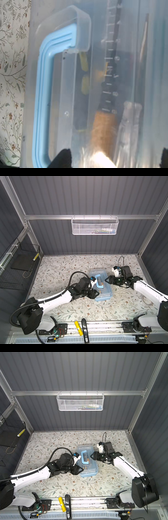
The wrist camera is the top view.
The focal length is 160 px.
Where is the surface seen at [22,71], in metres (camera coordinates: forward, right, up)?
(0.474, -0.154, 0.034)

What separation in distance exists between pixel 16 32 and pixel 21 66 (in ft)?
0.319

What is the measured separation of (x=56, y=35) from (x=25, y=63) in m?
0.346

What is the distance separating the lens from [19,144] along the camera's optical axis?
1.594 feet

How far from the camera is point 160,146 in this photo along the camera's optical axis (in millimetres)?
125

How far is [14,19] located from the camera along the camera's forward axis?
514mm

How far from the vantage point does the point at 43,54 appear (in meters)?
0.156

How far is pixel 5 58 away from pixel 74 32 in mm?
479

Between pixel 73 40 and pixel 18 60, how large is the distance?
1.309 ft

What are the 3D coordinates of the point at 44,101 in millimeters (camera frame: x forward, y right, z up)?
(165, -34, -14)

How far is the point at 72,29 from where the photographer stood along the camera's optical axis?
0.136 m

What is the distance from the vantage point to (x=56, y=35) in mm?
144

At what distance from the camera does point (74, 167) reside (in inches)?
6.97

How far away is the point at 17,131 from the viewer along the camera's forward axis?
493 millimetres

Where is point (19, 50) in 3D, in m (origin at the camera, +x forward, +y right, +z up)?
(0.490, -0.171, 0.089)

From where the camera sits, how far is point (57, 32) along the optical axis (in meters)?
0.144
